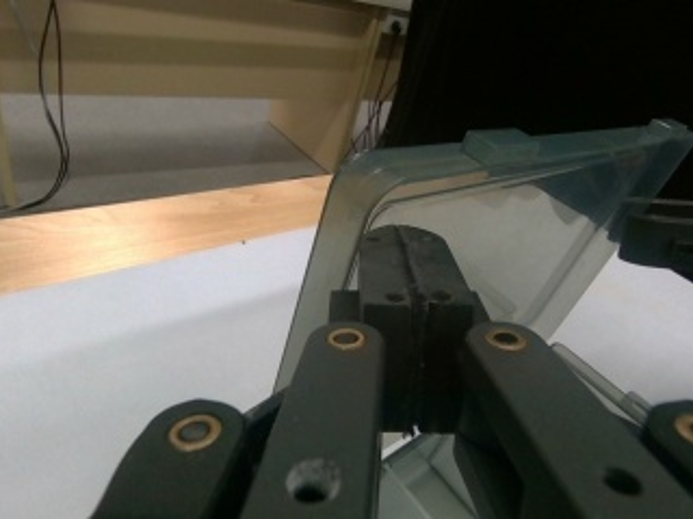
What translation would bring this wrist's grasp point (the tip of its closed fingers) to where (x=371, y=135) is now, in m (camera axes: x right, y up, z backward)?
(0.092, 0.507, -1.797)

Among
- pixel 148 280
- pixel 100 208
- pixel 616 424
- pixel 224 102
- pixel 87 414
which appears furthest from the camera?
pixel 224 102

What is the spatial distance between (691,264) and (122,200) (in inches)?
61.63

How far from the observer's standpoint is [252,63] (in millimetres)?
1510

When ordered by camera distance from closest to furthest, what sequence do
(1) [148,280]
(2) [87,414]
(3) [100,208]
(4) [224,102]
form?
(2) [87,414], (1) [148,280], (3) [100,208], (4) [224,102]

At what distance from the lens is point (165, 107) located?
2.124 metres

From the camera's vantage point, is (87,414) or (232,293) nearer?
(87,414)

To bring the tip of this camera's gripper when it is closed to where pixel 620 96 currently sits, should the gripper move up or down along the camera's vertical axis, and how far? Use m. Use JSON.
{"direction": "up", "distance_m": 0.349}

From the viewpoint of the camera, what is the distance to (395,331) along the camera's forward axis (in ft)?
0.251

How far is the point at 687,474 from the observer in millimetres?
51

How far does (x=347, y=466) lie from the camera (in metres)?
0.049

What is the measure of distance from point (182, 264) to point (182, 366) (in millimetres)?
84

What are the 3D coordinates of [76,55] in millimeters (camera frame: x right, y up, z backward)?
(-702, 533, -1219)

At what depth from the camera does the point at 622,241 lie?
0.229m

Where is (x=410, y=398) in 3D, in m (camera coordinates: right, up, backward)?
(0.011, -0.024, -0.080)

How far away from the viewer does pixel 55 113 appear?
1.306 m

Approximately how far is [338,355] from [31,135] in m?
1.990

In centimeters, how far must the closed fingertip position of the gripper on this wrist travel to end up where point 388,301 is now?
3.5

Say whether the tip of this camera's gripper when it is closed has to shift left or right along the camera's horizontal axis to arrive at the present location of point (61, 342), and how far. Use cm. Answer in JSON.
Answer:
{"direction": "left", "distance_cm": 15.5}

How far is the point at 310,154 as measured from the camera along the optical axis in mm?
2087

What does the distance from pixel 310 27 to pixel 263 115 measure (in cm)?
82.5

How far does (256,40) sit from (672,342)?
1.434m

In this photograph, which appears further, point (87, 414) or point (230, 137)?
point (230, 137)

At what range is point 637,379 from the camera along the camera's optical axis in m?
0.331

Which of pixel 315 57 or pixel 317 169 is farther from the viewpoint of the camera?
pixel 317 169

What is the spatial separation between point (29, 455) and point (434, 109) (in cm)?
139.5

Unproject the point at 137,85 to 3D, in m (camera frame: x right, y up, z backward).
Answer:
(-0.603, 0.504, -1.354)
